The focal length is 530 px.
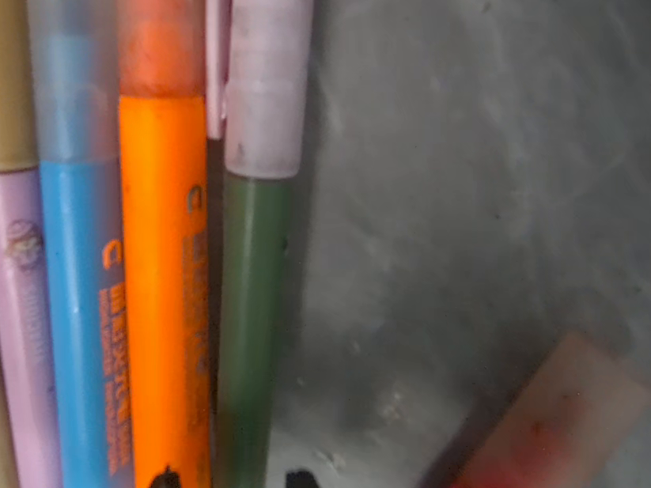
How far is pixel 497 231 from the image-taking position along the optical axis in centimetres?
10.5

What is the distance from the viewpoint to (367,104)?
0.316 feet

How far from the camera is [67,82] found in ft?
0.262

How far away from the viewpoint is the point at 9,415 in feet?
0.341

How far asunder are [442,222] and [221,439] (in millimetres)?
57

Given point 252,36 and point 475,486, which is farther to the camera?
point 475,486

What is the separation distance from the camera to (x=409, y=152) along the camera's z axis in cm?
9.9

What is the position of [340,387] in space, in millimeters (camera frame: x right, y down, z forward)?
(2, 27, 113)

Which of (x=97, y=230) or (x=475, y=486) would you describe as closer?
(x=97, y=230)

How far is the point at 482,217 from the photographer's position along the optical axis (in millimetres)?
104

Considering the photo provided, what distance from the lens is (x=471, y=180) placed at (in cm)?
10.2

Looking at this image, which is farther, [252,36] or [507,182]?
[507,182]

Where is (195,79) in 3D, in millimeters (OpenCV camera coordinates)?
(-21, -25, 84)

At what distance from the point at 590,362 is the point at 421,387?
0.029m

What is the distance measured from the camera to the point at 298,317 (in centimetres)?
10.8

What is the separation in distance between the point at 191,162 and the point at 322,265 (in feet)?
0.107

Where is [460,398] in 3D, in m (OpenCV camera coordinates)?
(0.025, 0.028, 0.115)

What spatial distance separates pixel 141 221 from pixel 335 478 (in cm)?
6.8

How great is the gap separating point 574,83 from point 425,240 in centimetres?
3.5

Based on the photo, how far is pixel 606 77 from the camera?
9.7 centimetres

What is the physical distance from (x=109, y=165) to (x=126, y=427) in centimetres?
4.8
